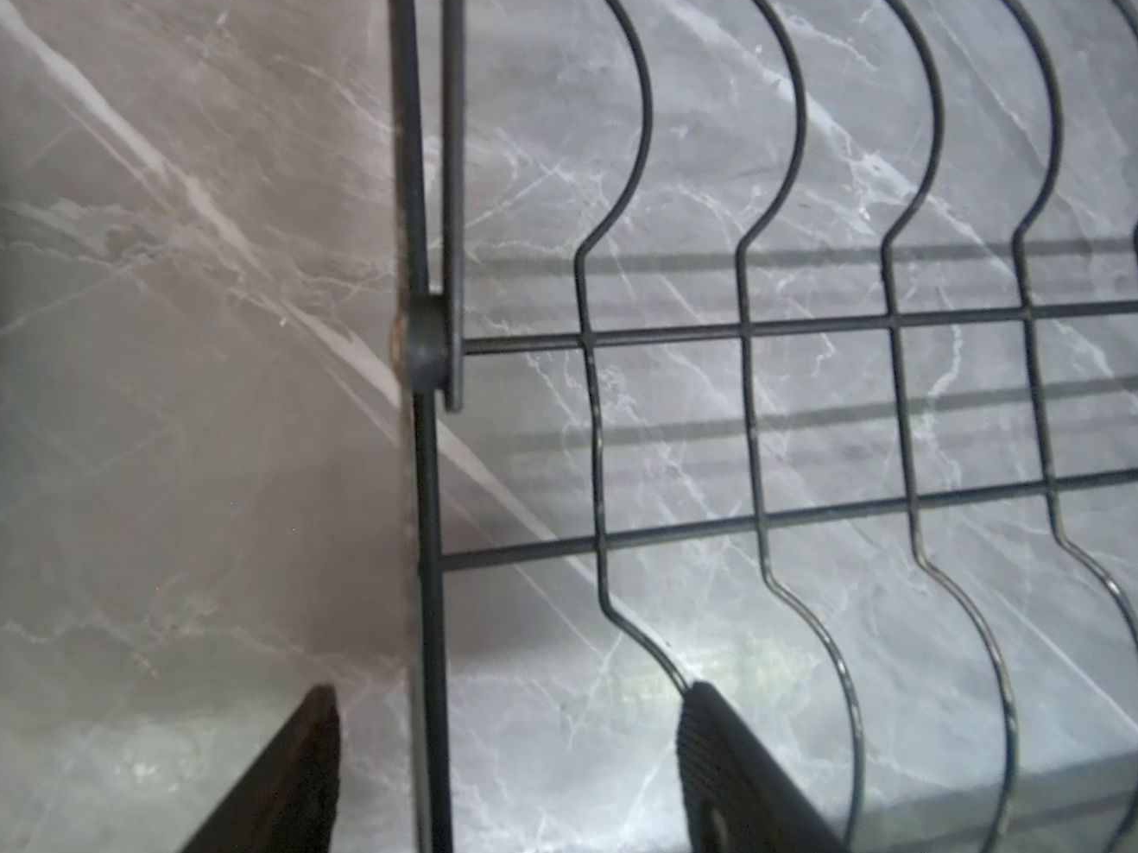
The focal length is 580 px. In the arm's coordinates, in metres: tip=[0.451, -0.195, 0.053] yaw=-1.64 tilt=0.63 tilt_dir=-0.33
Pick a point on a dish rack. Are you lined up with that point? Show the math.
Dish rack: at (1027, 312)
Going straight down, the gripper lands at: (488, 652)
Error right in the image ≈ 0.151 m
Error up in the image ≈ 0.078 m
Image right, in the arm's axes = (cos(yaw), sin(yaw)) = (cos(-1.64), sin(-1.64)) = (-0.069, -0.998)
Image up, in the arm's axes = (-sin(yaw), cos(yaw)) = (0.998, -0.069)
Move = error right · image right + error up · image up = 0.151 · (-0.069, -0.998) + 0.078 · (0.998, -0.069) = (0.067, -0.156) m
New position = tip + move = (0.451, -0.195) + (0.067, -0.156) = (0.518, -0.351) m
Length of the move = √(0.067² + (-0.156)²) = 0.170 m
Lined up (within 0.02 m)? 0.170 ≥ 0.02, so no
